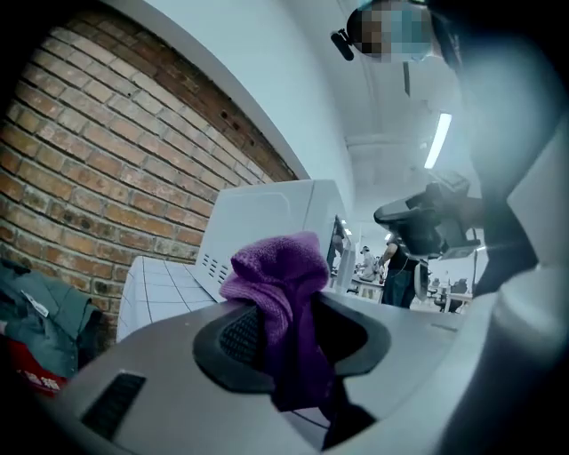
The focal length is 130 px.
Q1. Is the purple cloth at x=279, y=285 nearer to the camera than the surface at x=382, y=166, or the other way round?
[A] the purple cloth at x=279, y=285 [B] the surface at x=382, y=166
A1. A

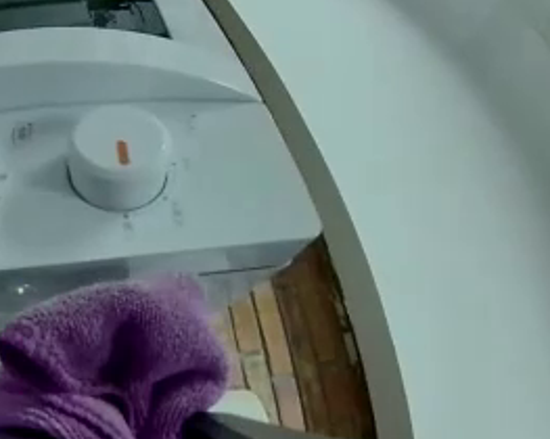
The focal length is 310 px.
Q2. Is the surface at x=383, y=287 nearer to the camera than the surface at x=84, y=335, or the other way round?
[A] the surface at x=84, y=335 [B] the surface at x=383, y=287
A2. A

